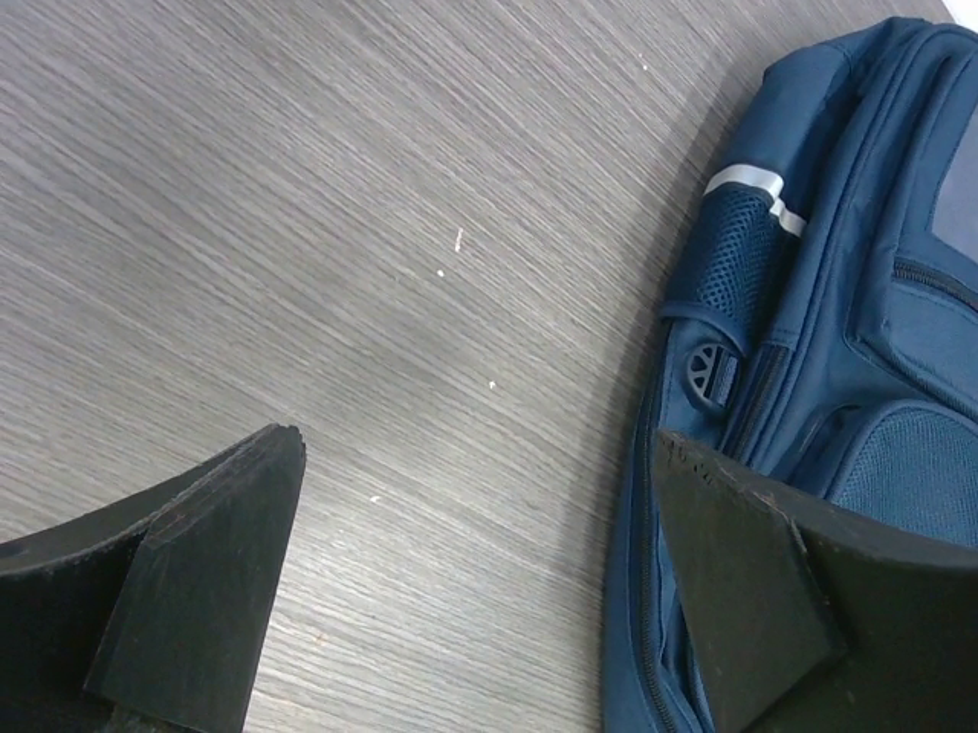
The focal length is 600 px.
TCP approach distance the bag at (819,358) = 94 mm.
the partly zipper at (908,271) offset from fingertips along pointing direction = 120 mm.
required lateral move for the bag = Right.
required lateral move for the partly zipper at (908,271) = Right.
